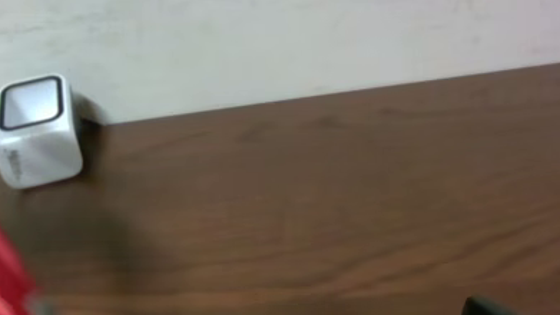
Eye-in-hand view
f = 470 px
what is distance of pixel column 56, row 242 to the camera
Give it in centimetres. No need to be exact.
I'd say 39 centimetres.
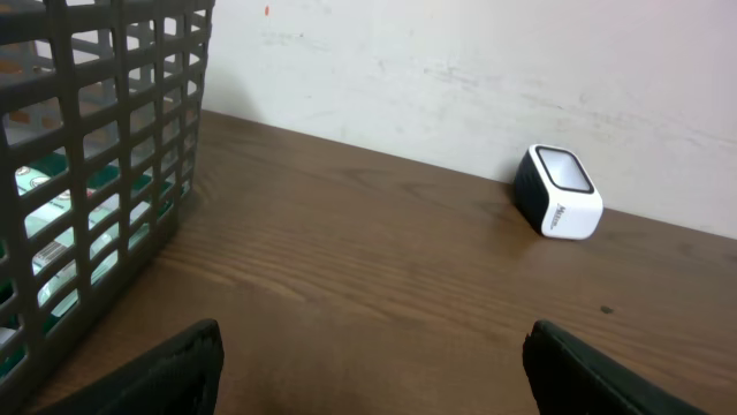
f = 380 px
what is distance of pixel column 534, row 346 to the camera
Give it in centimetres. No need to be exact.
I'd say 9 centimetres.
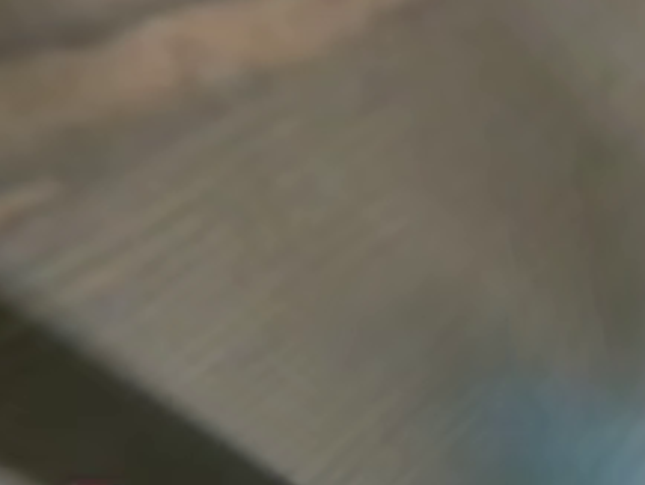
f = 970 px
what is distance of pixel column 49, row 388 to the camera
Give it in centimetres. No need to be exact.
I'd say 17 centimetres.
